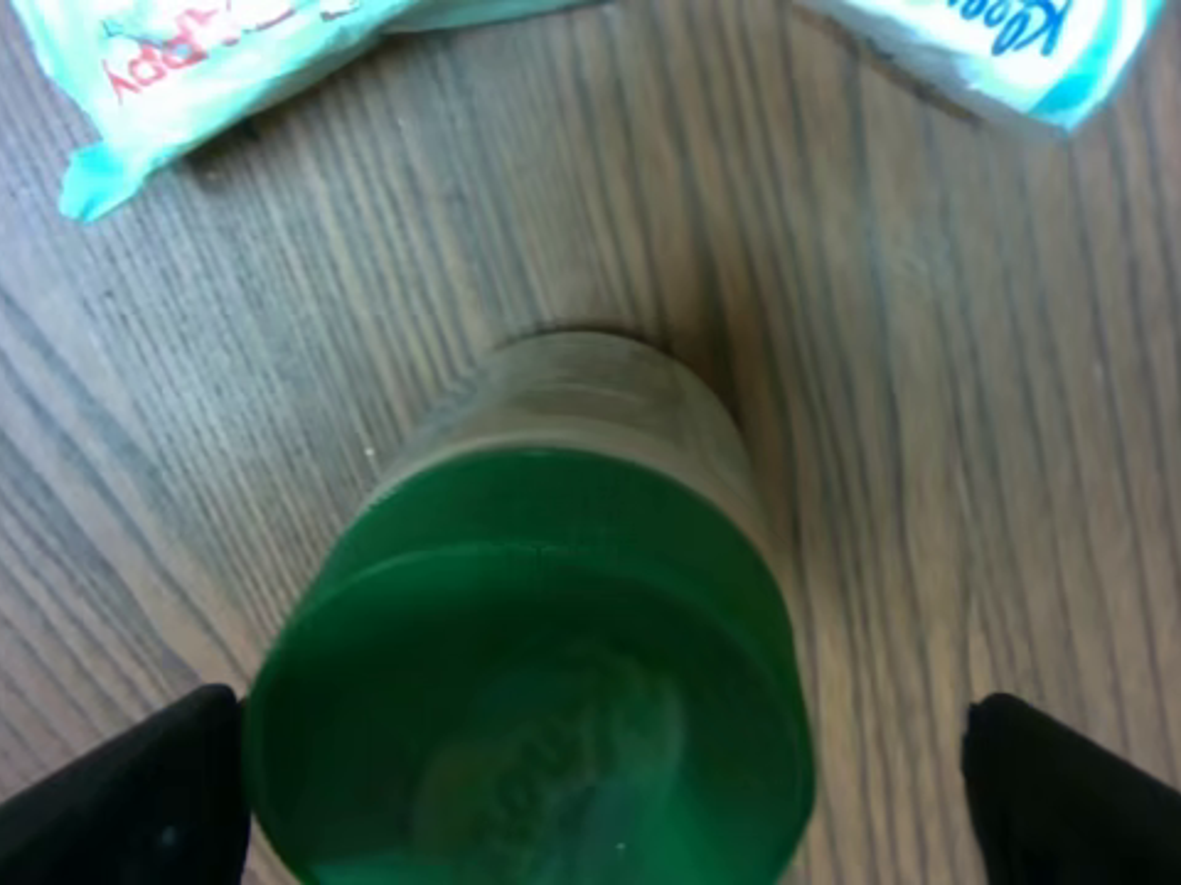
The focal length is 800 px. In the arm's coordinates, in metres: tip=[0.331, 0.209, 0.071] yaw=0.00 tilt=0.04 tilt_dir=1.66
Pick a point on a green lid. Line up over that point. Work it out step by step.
Green lid: at (527, 726)
Spot straight below the gripper: (625, 731)
Error right in the image ≈ -0.011 m
Error up in the image ≈ 0.008 m
Image right, in the arm's axes = (cos(yaw), sin(yaw)) = (cos(0.00), sin(0.00)) = (1.000, 0.000)
Image up, in the arm's axes = (-sin(yaw), cos(yaw)) = (0.000, 1.000)
Move = error right × image right + error up × image up = -0.011 × (1.000, 0.000) + 0.008 × (0.000, 1.000) = (-0.011, 0.008) m
New position = tip + move = (0.331, 0.209) + (-0.011, 0.008) = (0.320, 0.217) m
Length of the move = √((-0.011)² + 0.008²) = 0.014 m
Lined up already (within 0.02 m)? 0.014 < 0.02, so yes
